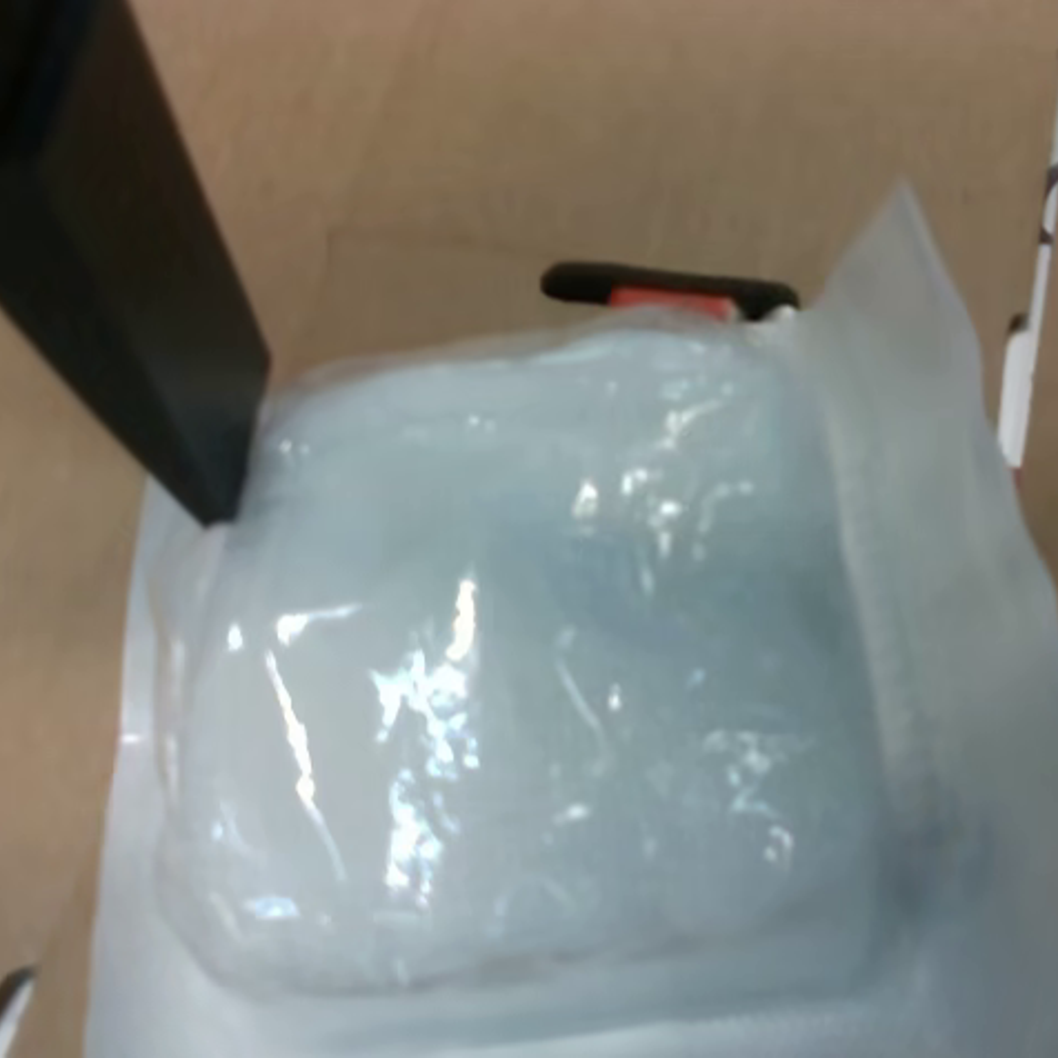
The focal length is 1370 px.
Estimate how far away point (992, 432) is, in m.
0.131
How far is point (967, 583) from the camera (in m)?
0.120
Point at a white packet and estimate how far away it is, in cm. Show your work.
Location: (852, 845)
Endpoints: (98, 915), (1056, 613)
Size in the image = √((1056 - 98)² + (915 - 613)²) = 1004 px
Physical size ≈ 8.7 cm
Distance = focal length × physical size / size in the image = 1370 × 8.7 / 1004 = 11.9 cm
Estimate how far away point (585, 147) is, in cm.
15.5
